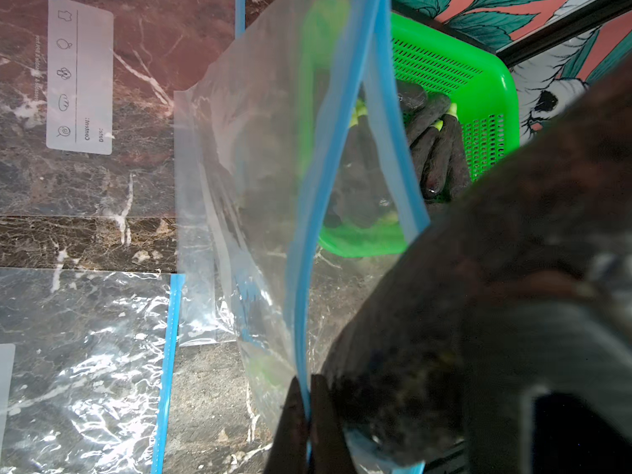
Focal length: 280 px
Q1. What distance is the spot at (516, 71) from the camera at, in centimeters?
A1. Its depth is about 63.2 cm.

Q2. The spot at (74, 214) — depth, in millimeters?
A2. It's roughly 274 mm from the lens.

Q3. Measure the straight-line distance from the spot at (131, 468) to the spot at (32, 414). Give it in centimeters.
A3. Around 11.0 cm, point to point.

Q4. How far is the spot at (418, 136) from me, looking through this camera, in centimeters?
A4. Around 44.6 cm.

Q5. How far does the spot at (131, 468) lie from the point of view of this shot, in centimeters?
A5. Estimated at 30.2 cm.

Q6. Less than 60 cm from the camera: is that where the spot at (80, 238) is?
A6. Yep

